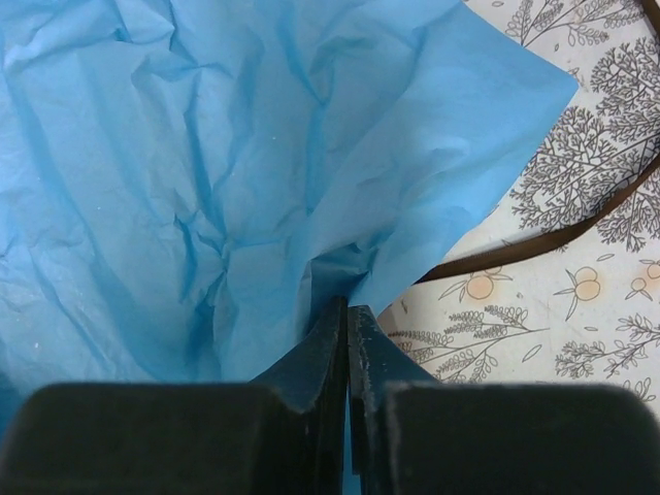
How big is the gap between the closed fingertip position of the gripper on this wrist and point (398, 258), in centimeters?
2.7

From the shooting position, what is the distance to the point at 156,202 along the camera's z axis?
19.2 cm

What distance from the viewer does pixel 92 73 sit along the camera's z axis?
0.188 meters

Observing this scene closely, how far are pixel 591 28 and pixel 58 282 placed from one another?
9.80 inches

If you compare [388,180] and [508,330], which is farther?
[508,330]

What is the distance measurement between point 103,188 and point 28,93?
4.9cm

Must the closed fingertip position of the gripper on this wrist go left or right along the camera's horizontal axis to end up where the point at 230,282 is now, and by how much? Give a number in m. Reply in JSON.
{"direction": "left", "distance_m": 0.048}

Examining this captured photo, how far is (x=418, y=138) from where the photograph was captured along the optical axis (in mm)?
163

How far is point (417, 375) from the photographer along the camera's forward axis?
0.081m

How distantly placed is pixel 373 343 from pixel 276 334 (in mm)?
84

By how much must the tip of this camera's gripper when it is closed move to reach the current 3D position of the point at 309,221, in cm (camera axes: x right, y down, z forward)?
(-1.4, -3.0, 1.9)

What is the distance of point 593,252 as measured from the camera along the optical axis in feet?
0.614

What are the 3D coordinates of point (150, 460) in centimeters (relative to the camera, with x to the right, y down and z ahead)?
(-1.2, 1.5, 3.1)

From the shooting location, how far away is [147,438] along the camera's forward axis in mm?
32

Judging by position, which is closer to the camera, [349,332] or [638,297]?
[349,332]

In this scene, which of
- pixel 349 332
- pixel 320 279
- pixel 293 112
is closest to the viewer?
pixel 349 332

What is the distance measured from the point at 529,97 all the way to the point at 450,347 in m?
0.107

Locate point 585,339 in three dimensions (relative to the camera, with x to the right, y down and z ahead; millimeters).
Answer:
(113, 41, 191)

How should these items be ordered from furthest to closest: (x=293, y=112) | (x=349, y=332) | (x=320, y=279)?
(x=293, y=112) > (x=320, y=279) > (x=349, y=332)

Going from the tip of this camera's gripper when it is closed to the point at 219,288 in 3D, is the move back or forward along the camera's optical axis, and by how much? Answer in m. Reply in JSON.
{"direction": "forward", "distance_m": 0.044}

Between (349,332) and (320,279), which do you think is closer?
(349,332)

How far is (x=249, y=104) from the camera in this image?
7.38 inches

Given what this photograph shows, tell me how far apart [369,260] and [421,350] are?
0.190 feet

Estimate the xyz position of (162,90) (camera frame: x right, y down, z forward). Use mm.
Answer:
(-69, -65, 188)

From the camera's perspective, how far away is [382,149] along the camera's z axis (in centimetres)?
16.4

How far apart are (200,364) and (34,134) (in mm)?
120

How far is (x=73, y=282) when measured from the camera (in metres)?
0.196
